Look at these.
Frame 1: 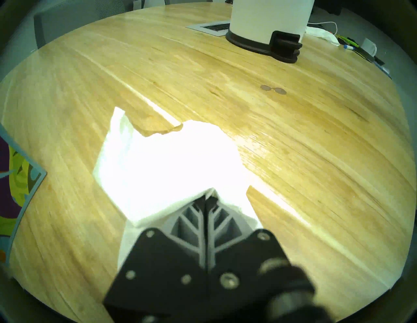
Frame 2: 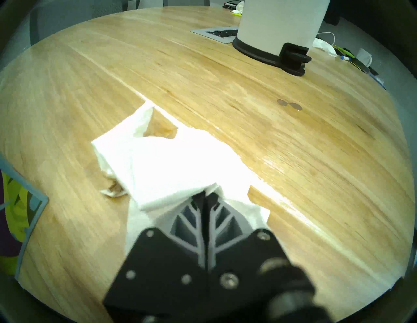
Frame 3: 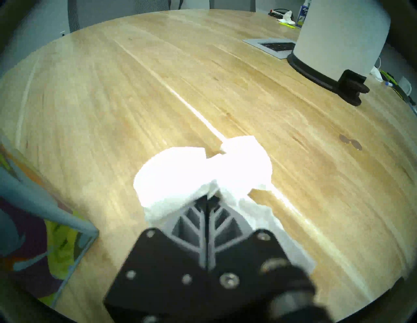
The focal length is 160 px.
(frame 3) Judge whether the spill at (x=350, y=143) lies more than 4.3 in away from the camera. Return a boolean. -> true
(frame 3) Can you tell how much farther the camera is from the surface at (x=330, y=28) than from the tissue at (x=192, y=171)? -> 3.4 in
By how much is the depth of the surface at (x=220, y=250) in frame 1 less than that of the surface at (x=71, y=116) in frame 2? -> 3.2 in
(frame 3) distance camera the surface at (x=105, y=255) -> 3.6 in
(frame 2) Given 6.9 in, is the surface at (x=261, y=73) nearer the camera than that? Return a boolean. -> false
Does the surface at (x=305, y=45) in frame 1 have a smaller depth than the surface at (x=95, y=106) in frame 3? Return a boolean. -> false
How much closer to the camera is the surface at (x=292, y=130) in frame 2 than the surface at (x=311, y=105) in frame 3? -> 1.4 in
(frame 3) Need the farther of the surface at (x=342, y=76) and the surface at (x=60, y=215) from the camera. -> the surface at (x=342, y=76)
